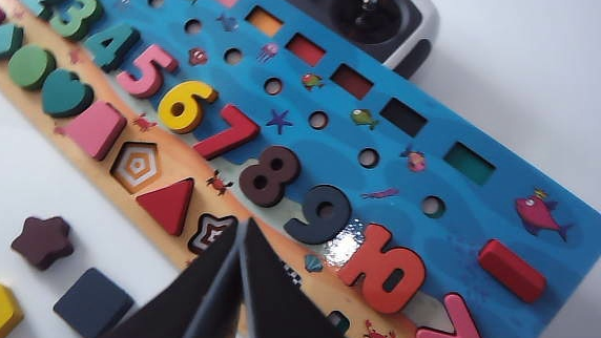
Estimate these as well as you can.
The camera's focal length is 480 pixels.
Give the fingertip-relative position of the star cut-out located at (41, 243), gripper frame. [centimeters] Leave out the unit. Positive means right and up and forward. (-13.2, -9.5, 13.1)
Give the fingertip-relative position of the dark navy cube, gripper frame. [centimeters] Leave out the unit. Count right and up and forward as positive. (-9.4, -11.7, 10.0)
